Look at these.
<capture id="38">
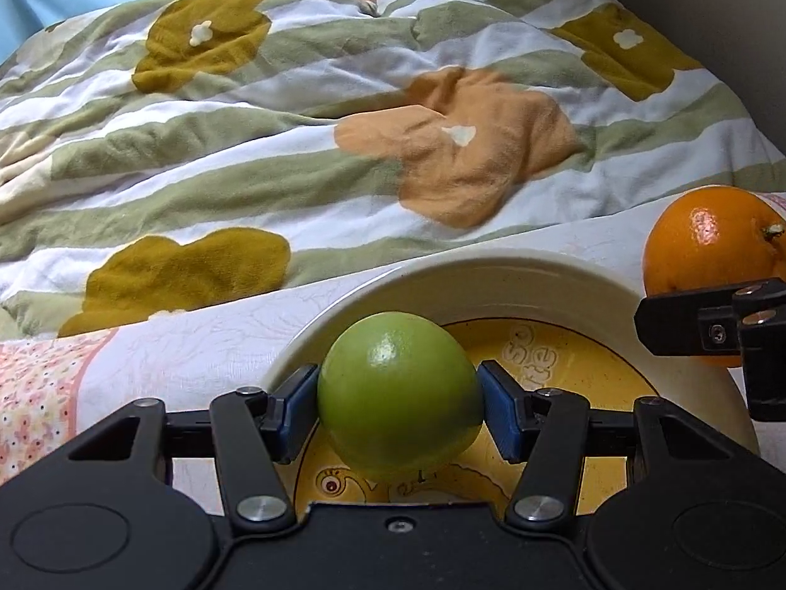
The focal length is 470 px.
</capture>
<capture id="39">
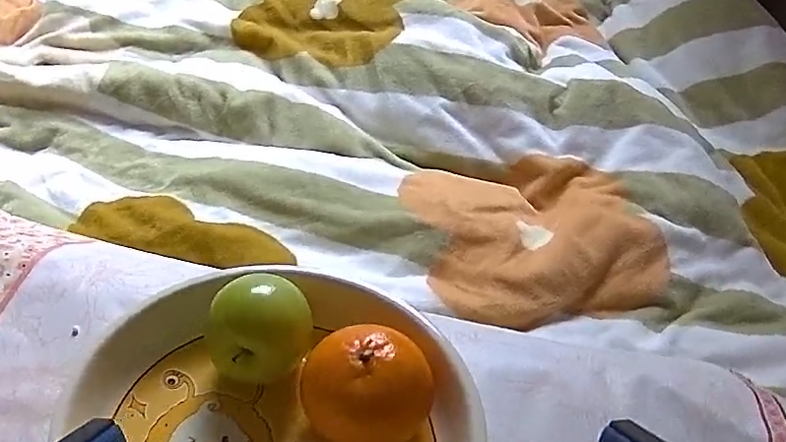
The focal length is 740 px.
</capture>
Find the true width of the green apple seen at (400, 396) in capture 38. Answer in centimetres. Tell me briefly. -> Maybe 4.6 cm.
